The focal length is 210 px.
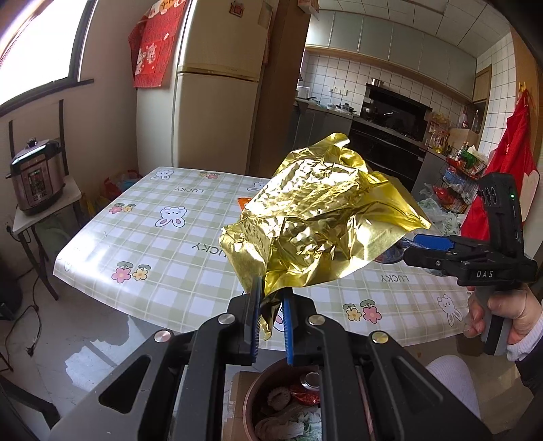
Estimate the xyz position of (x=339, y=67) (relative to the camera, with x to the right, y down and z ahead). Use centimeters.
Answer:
(95.0, -217.5, 215.0)

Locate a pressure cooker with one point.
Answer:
(36, 176)

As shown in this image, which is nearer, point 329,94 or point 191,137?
point 191,137

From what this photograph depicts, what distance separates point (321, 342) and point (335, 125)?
2464 millimetres

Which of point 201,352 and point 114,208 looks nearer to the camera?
point 201,352

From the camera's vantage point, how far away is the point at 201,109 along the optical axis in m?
0.722

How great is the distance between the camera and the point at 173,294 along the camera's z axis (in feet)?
1.010

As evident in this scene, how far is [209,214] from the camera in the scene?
1.688 ft

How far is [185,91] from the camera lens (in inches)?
24.34

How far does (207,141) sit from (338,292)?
2.623 feet

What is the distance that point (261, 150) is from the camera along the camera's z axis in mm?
1167

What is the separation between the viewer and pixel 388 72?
184.3 centimetres

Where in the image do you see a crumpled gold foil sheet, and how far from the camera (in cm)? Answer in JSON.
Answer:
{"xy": [319, 217], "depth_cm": 10.1}

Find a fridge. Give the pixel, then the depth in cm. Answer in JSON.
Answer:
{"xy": [217, 88], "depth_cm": 72.5}

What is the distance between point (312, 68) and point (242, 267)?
3.222 meters

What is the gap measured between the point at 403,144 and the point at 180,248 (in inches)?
91.93

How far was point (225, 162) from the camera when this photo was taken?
1017mm

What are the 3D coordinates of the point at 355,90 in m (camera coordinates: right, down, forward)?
(1.154, -1.815, 2.216)

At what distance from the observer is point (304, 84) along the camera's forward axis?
98.39 inches

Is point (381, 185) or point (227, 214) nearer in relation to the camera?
point (381, 185)
